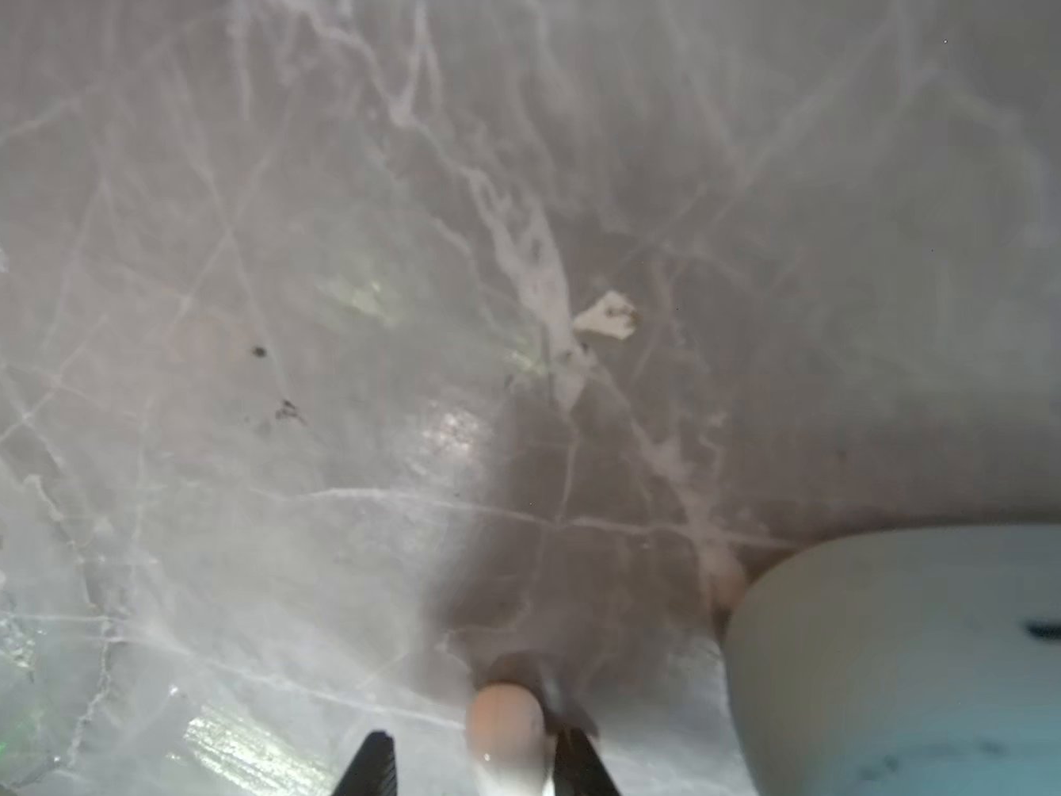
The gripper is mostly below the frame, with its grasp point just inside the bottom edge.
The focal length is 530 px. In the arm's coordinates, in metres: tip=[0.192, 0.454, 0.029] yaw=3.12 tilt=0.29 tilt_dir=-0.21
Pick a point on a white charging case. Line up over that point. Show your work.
White charging case: at (990, 689)
Spot straight below the gripper: (470, 752)
Offset right in the picture ≈ 0.056 m
Offset up in the picture ≈ 0.045 m
Picture right, in the arm's axes = (cos(yaw), sin(yaw)) = (cos(3.12), sin(3.12)) = (-1.000, 0.022)
Picture up, in the arm's axes = (-sin(yaw), cos(yaw)) = (-0.022, -1.000)
Move = offset right · picture right + offset up · picture up = 0.056 · (-1.000, 0.022) + 0.045 · (-0.022, -1.000) = (-0.057, -0.044) m
New position = tip + move = (0.192, 0.454) + (-0.057, -0.044) = (0.135, 0.410) m
Length of the move = √((-0.057)² + (-0.044)²) = 0.072 m
Lined up before moving (within 0.02 m)? 0.072 ≥ 0.02, so no
